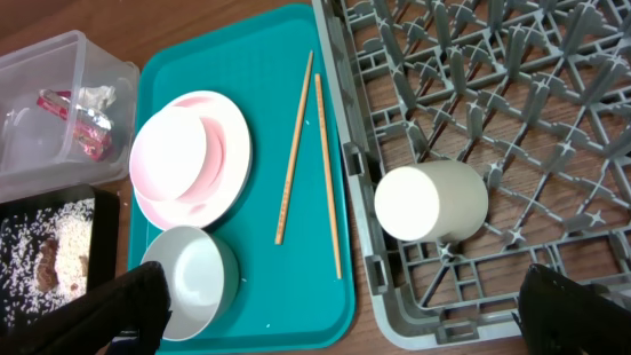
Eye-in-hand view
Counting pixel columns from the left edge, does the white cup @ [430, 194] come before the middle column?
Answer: no
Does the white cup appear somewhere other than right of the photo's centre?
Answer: no
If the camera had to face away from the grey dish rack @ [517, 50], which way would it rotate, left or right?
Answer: left
